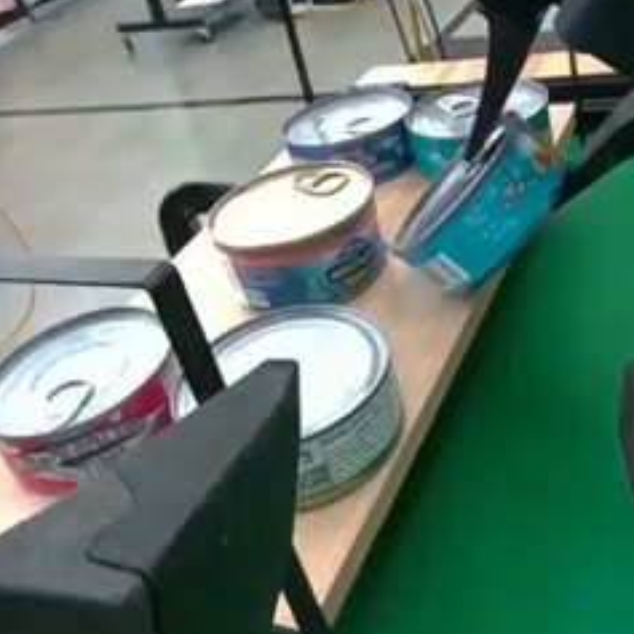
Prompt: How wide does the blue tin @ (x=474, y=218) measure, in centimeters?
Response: 4.6 cm.

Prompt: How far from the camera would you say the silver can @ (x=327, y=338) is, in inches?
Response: 13.6 in.

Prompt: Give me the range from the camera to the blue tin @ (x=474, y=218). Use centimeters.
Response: 36.4 cm.

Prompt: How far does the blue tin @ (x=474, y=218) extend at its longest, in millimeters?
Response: 74 mm.

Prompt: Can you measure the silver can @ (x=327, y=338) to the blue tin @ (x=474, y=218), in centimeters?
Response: 8.0 cm.

